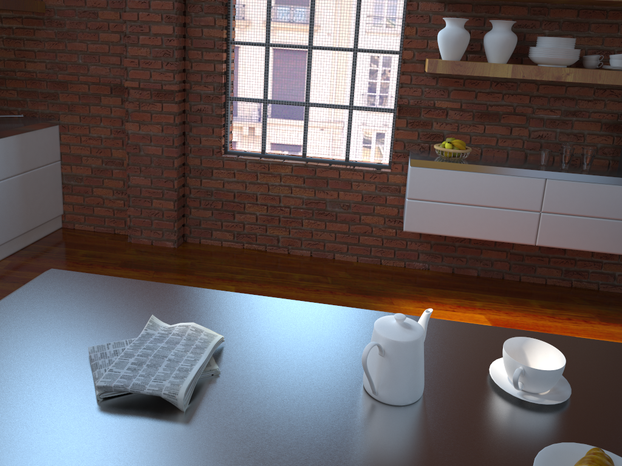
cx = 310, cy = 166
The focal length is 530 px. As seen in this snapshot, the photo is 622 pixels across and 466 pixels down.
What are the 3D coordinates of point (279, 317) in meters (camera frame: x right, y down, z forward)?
(-0.07, 0.36, 1.28)

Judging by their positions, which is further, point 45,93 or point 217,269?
point 45,93

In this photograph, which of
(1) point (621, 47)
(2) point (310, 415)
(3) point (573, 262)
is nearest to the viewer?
(2) point (310, 415)

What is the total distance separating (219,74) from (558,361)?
3.10 metres

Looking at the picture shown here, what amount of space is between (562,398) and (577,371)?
139mm

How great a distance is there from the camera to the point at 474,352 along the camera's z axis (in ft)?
3.86

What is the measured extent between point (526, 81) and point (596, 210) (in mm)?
910

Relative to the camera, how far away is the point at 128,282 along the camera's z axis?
55.5 inches

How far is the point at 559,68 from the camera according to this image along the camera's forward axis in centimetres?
307

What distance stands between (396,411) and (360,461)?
5.8 inches

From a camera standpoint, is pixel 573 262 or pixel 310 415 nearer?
pixel 310 415

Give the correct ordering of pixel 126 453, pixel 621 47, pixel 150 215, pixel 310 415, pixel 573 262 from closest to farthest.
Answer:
pixel 126 453, pixel 310 415, pixel 621 47, pixel 573 262, pixel 150 215

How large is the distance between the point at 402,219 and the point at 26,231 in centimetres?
266

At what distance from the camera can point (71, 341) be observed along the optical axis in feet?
3.71

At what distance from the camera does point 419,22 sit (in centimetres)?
346

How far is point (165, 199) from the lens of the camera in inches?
153

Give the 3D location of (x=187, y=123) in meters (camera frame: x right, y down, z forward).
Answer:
(-0.89, -0.31, 3.88)

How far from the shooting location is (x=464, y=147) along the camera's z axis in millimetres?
3405

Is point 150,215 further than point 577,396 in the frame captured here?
Yes

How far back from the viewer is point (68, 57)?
3.90m

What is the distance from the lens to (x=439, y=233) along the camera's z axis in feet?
11.1

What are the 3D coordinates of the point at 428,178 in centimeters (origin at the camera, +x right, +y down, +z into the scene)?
(73, 8, 333)

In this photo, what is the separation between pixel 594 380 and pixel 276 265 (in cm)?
279
